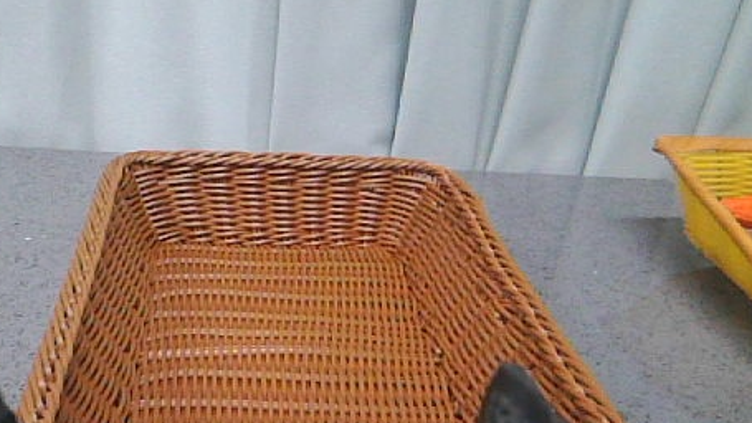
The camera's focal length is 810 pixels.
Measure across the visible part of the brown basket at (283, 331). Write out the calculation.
True span ≈ 24.2 cm
Opposite edges: (36, 364), (574, 353)
Apparent span = √((574 − 36)² + (364 − 353)²) = 538 px
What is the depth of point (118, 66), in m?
0.707
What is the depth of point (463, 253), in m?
0.485
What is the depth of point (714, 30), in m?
0.711
